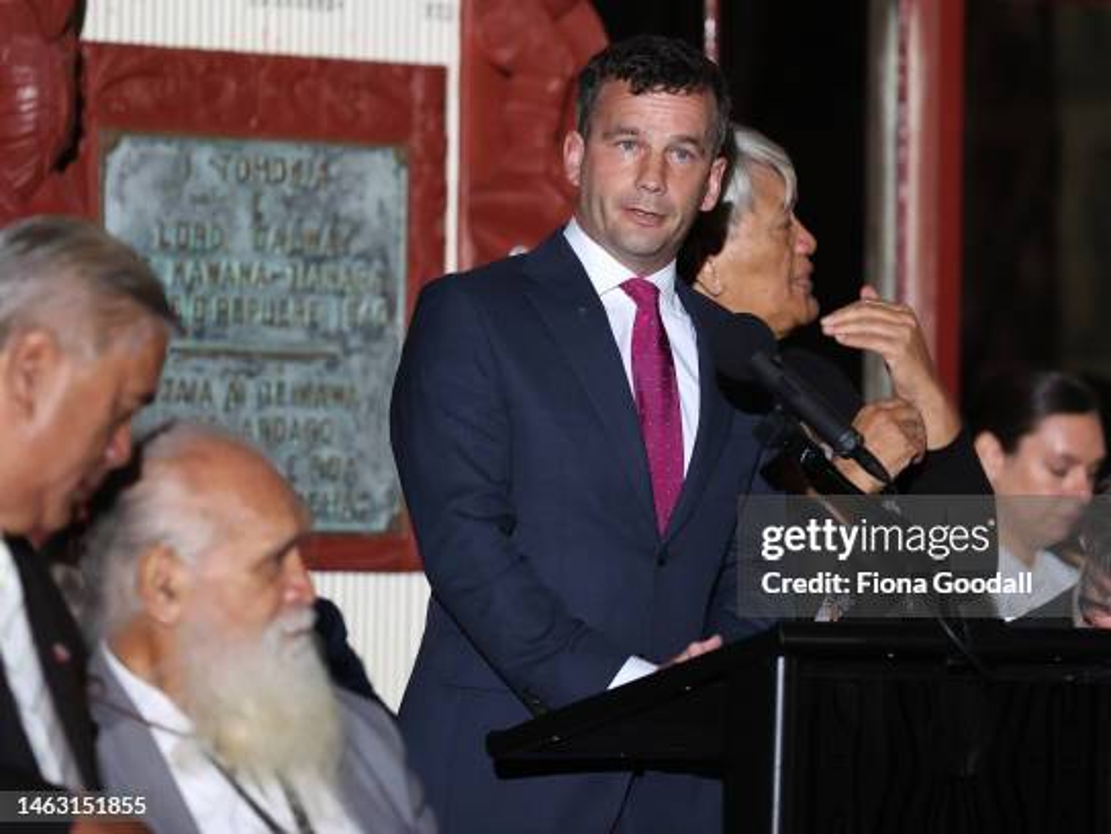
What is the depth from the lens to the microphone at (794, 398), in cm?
526.9
